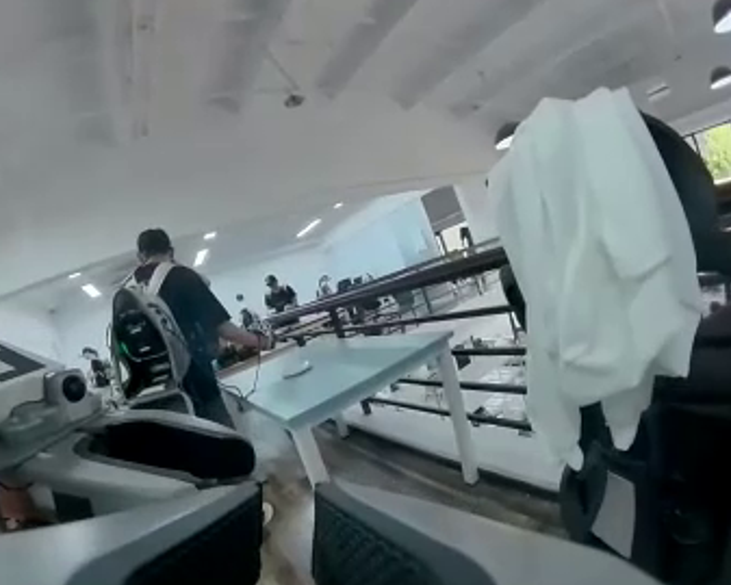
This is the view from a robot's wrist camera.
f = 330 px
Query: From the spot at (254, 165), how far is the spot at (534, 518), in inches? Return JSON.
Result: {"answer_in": 161.9}
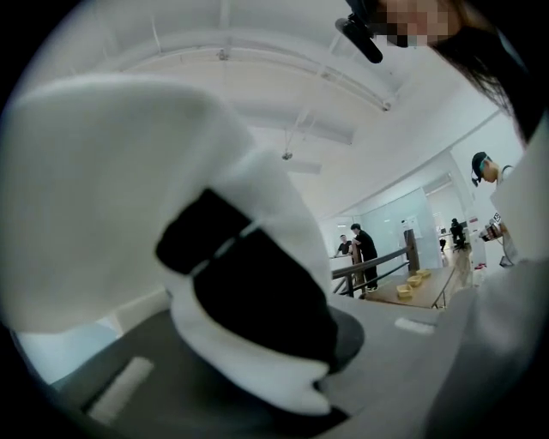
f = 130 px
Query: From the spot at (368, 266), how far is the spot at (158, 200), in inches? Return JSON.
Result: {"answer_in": 61.4}
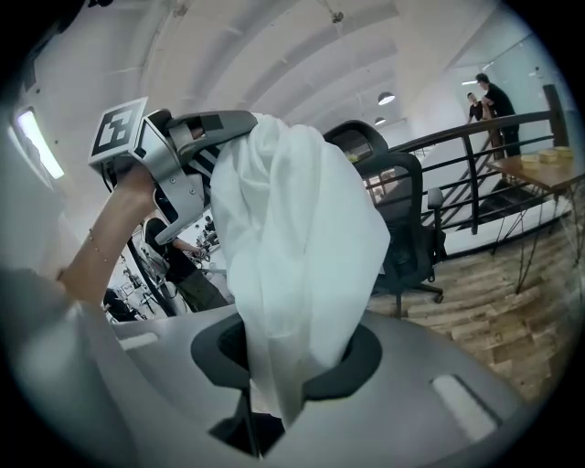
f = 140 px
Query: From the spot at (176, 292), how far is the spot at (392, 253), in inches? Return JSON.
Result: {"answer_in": 60.5}
